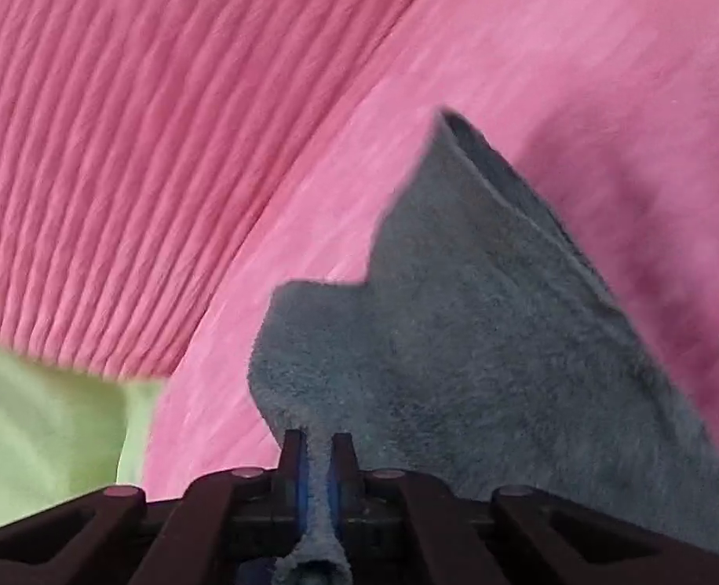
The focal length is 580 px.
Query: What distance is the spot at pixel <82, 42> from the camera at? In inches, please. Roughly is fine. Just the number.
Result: 15
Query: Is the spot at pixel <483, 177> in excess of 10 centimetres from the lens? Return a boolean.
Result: True
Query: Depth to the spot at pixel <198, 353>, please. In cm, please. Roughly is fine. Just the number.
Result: 51
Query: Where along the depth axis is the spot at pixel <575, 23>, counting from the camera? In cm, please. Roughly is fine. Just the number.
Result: 22
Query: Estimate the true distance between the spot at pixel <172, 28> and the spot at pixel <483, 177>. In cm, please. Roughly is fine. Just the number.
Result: 31
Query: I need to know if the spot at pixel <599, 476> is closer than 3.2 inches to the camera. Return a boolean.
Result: False
